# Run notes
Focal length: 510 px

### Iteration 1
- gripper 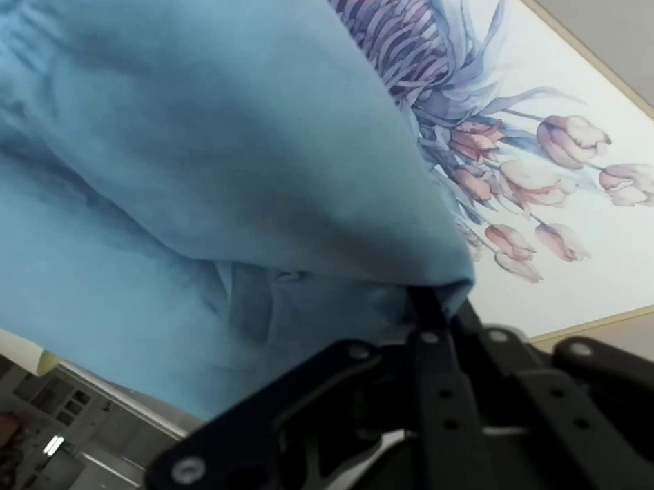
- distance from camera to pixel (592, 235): 41 cm

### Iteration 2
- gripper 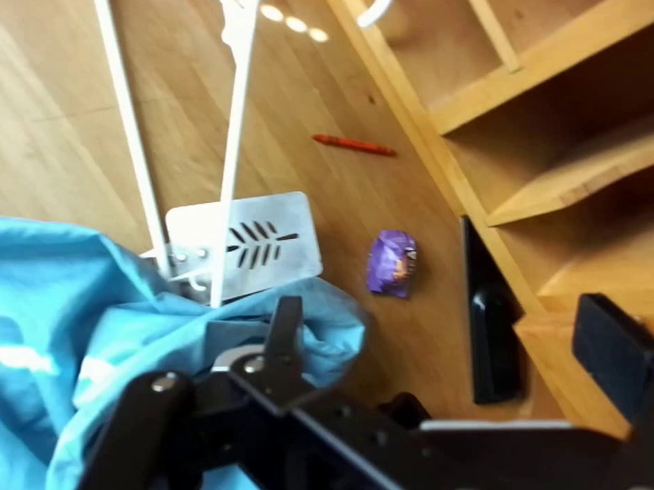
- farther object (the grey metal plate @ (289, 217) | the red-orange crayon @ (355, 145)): the red-orange crayon
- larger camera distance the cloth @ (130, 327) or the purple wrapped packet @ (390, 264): the purple wrapped packet
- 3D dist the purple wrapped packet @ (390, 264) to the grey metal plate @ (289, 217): 11 cm

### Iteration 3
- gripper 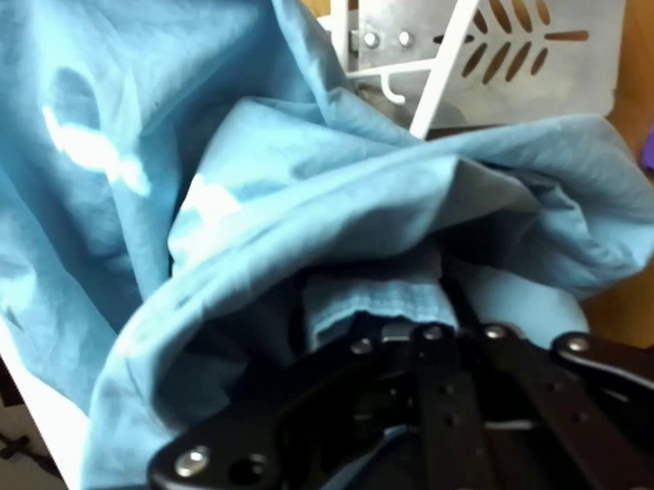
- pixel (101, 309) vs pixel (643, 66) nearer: pixel (101, 309)
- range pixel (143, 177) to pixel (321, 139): 7 cm

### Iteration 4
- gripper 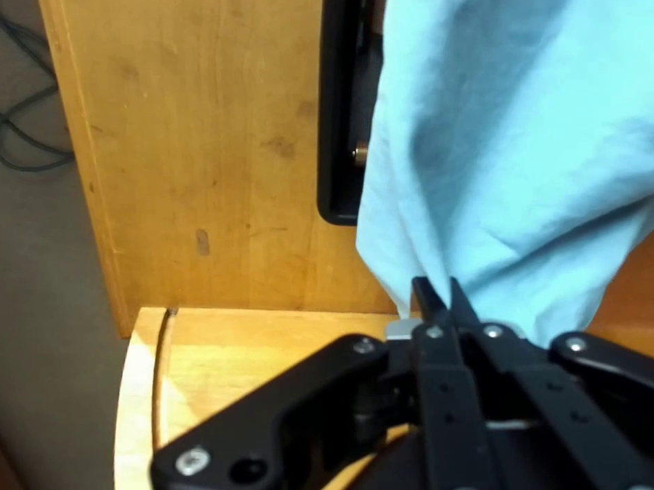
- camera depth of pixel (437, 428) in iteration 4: 9 cm

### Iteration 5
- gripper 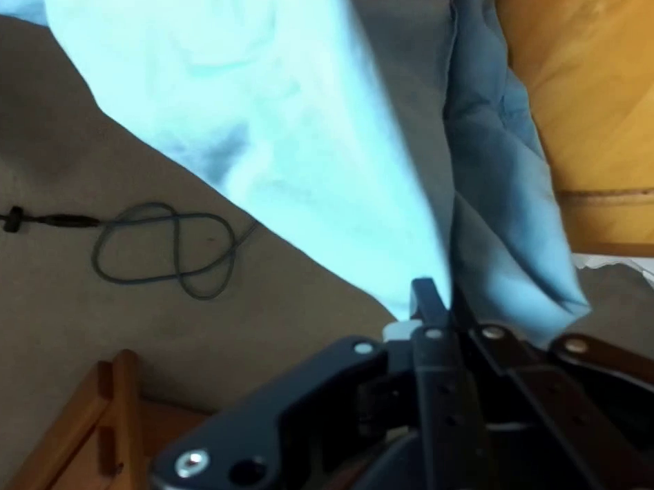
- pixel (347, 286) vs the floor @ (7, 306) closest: the floor @ (7, 306)
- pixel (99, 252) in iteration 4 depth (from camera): 33 cm
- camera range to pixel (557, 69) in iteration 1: 32 cm
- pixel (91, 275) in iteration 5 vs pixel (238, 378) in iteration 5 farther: pixel (238, 378) in iteration 5
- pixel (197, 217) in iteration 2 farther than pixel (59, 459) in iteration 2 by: 16 cm
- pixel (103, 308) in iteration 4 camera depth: 141 cm
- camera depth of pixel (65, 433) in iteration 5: 121 cm
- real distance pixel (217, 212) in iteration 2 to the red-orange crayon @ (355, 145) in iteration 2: 16 cm
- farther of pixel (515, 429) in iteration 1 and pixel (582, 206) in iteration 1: pixel (582, 206) in iteration 1
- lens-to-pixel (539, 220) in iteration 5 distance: 18 cm
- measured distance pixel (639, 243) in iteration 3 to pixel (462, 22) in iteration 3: 12 cm
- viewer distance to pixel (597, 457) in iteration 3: 8 cm
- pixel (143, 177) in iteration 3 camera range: 19 cm
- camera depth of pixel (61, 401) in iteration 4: 165 cm
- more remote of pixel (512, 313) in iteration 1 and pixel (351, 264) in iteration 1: pixel (512, 313) in iteration 1
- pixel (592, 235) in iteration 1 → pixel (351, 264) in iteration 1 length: 34 cm
